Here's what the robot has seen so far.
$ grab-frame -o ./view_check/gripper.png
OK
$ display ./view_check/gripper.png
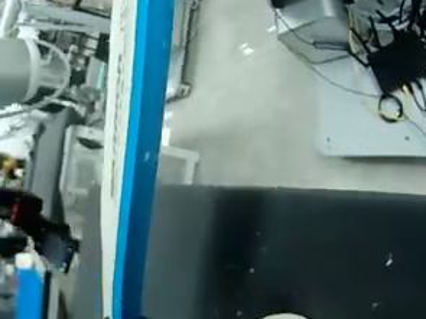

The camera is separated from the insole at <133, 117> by 6.7 centimeters.
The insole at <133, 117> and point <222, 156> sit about 139.7 centimeters from each other.
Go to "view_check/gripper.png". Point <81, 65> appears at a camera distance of 319.1 centimeters.
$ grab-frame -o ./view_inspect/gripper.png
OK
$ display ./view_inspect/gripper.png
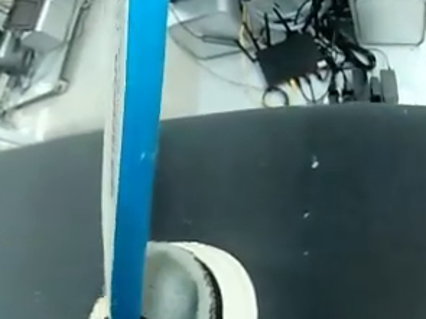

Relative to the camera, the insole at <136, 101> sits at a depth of 6.6 centimeters.
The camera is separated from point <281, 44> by 90.4 centimeters.
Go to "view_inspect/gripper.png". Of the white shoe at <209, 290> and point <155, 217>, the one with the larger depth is point <155, 217>.
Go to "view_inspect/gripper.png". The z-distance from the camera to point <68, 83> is 160.1 centimeters.
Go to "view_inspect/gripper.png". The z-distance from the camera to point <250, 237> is 17.4 centimeters.
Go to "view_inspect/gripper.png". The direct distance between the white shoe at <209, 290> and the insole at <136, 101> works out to 8.5 centimeters.
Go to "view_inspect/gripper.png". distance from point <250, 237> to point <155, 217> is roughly 7.1 centimeters
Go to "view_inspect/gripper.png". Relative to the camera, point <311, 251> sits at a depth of 15.6 centimeters.
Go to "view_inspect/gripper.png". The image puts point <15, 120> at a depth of 185.2 centimeters.
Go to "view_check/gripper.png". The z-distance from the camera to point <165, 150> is 155.6 centimeters.
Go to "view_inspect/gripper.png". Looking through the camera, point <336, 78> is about 80.4 centimeters away.
